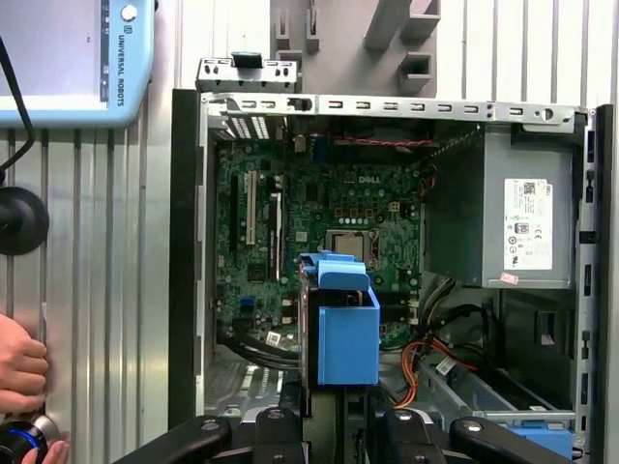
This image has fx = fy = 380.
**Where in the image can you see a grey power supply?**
[512, 221]

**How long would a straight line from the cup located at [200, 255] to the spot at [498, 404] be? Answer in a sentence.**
This photo doesn't show any cup.

